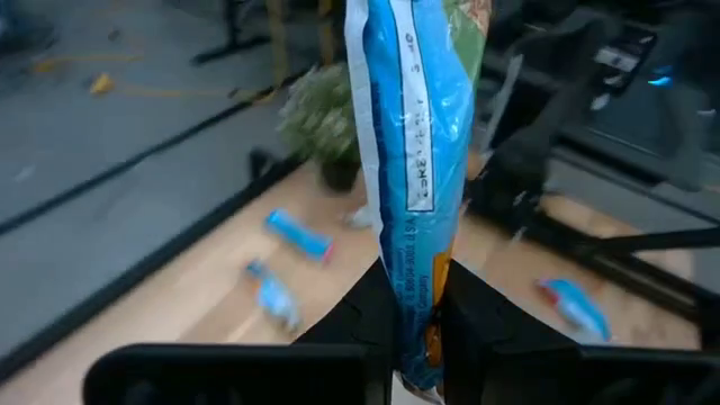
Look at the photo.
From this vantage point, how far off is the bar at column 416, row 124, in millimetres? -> 69 mm
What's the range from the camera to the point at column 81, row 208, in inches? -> 66.9 in
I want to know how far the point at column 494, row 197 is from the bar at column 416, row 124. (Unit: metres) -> 0.630 m
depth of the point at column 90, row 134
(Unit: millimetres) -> 2087 mm
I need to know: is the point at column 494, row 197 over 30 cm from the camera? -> Yes
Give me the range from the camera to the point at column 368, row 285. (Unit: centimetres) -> 8.2 cm
